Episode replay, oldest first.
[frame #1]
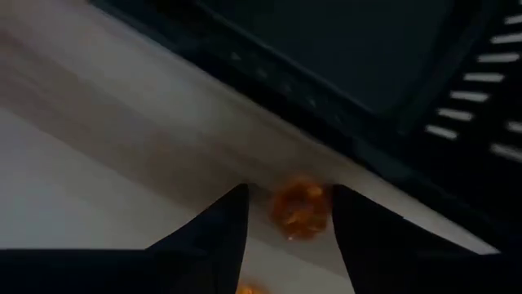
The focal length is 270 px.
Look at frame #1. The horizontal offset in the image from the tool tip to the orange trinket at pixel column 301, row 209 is 0.5 cm to the right.
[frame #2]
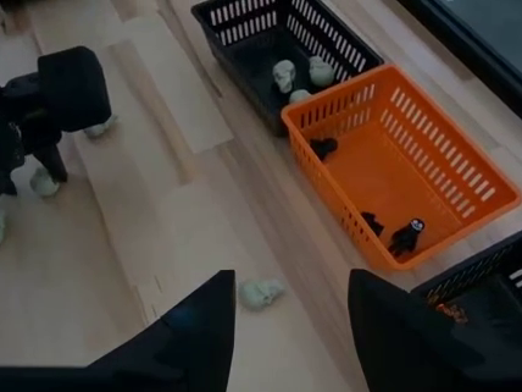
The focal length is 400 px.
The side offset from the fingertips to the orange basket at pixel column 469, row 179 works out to 15.9 cm to the right.
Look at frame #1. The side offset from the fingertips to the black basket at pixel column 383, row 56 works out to 3.4 cm to the right.
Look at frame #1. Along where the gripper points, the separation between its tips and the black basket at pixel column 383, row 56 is 0.7 cm.
